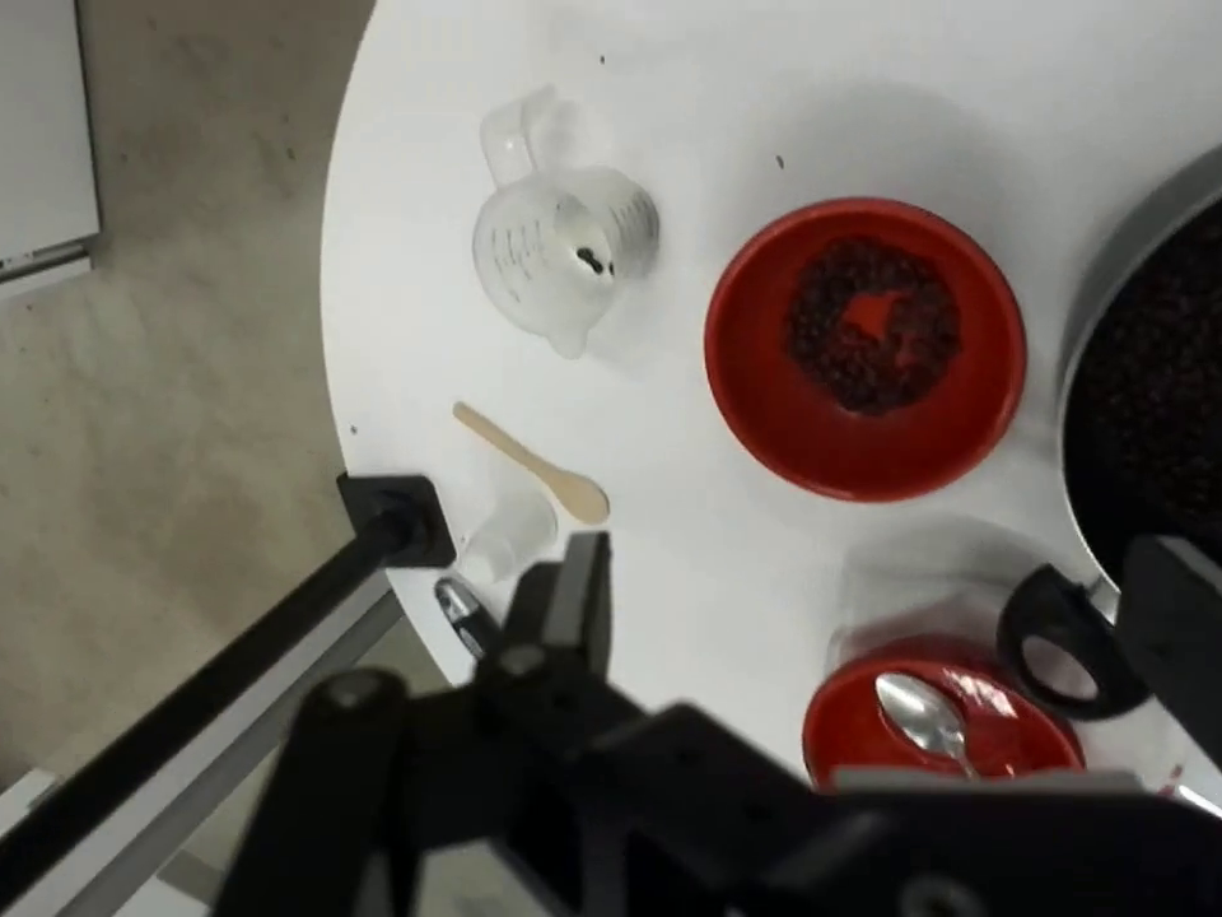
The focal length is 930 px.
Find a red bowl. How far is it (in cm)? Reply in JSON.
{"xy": [853, 456], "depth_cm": 53.5}
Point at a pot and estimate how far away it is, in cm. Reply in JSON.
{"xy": [1062, 609], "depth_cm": 43.8}
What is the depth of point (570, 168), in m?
0.549
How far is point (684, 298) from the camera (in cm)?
56.1
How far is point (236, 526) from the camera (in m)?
1.799
